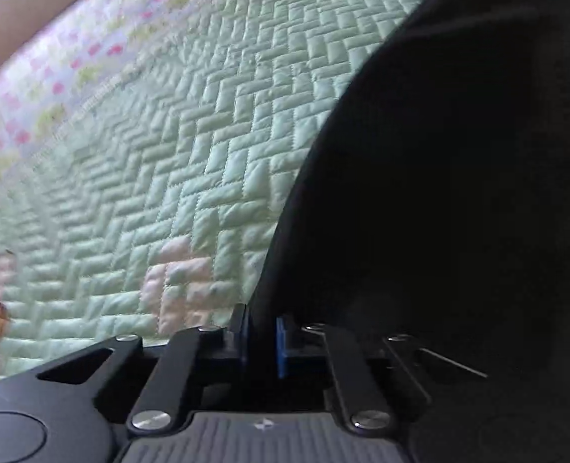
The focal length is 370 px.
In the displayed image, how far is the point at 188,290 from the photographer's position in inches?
7.85

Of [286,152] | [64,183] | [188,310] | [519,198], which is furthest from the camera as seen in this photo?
[64,183]

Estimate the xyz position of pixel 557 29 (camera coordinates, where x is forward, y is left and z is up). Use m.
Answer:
(0.180, -0.193, 0.137)

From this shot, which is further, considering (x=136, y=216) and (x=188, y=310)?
(x=136, y=216)

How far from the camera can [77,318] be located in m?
0.213

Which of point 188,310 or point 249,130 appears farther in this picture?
point 249,130

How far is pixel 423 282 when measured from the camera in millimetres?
139

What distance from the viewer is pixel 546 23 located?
18.5cm

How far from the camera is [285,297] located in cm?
14.2

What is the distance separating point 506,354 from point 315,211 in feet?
0.318

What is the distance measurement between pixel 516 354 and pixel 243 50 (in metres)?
0.324

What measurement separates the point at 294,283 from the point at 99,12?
0.805m

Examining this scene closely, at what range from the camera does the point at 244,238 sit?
207mm

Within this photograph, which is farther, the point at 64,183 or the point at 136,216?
the point at 64,183

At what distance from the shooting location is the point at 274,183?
221mm

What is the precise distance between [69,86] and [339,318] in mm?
503

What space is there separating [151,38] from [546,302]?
49.7 cm

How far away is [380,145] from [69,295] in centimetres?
22.0

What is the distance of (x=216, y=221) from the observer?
21.9 cm

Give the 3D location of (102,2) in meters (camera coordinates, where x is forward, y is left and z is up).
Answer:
(0.695, 0.430, 0.548)

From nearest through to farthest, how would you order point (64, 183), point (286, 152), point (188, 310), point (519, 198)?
point (519, 198) → point (188, 310) → point (286, 152) → point (64, 183)

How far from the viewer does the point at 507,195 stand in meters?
0.143

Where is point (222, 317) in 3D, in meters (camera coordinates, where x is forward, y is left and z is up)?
(0.185, 0.032, -0.044)
